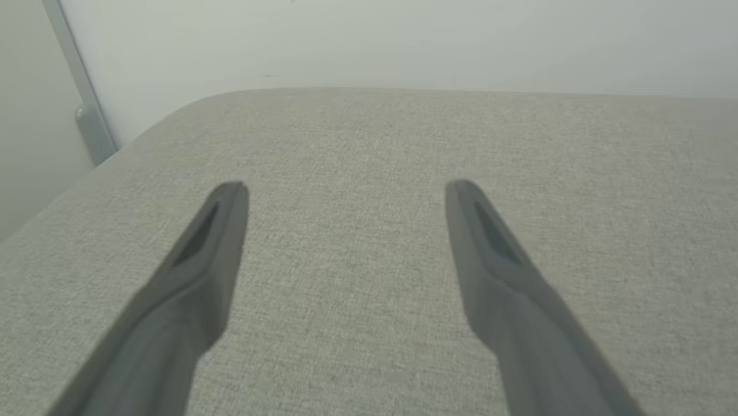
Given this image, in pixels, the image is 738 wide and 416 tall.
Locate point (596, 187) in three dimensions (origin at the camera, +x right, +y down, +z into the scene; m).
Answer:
(0.144, -0.013, 0.312)

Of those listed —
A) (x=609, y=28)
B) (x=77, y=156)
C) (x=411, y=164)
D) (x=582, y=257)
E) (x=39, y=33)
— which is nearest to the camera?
(x=582, y=257)

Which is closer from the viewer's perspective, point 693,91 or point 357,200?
point 357,200

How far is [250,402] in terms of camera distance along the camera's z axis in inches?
8.79

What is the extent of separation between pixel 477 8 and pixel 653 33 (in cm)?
20.5

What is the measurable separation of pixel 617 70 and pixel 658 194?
0.356 metres

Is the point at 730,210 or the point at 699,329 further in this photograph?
the point at 730,210

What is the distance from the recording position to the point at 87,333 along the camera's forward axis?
0.873ft

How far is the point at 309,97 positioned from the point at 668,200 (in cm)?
33.3

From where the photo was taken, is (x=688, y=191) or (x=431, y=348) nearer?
(x=431, y=348)

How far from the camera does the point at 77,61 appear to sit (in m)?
0.837

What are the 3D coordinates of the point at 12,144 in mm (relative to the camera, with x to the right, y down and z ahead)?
(-558, -98, 759)

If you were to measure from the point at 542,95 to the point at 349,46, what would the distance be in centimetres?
32.8

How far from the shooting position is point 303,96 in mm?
503

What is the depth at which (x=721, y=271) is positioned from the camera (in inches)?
9.79

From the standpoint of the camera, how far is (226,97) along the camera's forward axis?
535 millimetres

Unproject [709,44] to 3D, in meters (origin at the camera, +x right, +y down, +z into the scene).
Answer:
(0.391, -0.186, 0.545)

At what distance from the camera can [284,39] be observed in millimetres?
704

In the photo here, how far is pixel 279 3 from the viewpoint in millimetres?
671

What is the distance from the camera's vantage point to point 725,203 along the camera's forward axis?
28.7cm

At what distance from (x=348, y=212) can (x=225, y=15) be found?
52.2cm

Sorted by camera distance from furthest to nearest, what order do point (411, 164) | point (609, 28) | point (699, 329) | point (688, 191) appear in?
point (609, 28)
point (411, 164)
point (688, 191)
point (699, 329)

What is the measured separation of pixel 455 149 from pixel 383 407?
207 mm
